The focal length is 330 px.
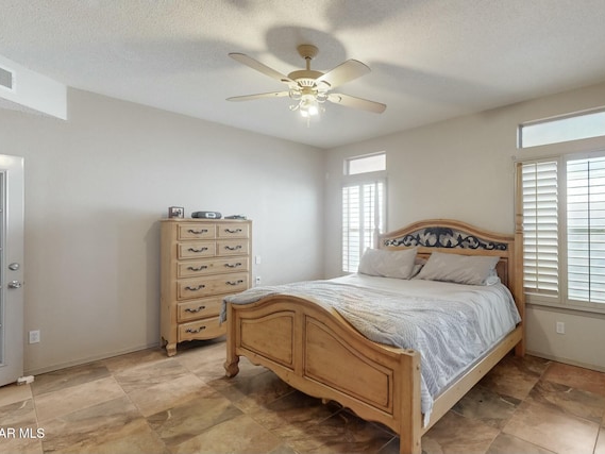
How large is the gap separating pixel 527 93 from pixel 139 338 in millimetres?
4948

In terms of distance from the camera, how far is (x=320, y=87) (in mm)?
2468

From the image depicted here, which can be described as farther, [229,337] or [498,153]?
[498,153]

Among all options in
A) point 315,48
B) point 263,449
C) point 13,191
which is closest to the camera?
point 263,449

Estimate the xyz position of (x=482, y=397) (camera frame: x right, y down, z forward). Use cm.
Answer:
(147, 139, 266)

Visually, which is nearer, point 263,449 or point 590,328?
point 263,449

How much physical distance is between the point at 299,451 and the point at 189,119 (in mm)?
3728

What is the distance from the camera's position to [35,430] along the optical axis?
2.31 metres

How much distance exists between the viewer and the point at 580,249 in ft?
10.4

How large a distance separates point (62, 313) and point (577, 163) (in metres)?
5.30

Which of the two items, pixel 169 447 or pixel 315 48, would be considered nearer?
pixel 169 447

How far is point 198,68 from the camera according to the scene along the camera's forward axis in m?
2.91

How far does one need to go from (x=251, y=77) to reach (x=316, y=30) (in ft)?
3.02

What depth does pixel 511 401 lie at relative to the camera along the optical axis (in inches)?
102

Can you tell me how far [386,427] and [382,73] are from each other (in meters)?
2.85

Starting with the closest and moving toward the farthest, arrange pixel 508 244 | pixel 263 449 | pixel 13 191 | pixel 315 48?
pixel 263 449 → pixel 315 48 → pixel 13 191 → pixel 508 244

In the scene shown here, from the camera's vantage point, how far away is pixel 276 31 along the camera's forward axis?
7.71 ft

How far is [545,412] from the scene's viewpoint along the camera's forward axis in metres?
2.44

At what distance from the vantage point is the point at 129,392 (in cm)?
281

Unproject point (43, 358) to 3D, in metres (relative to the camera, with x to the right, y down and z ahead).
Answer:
(-2.47, 1.25, 3.20)

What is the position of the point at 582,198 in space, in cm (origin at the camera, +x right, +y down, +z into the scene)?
(275, -28, 318)

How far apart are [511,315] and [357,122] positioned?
2844mm

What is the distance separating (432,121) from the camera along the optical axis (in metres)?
4.28
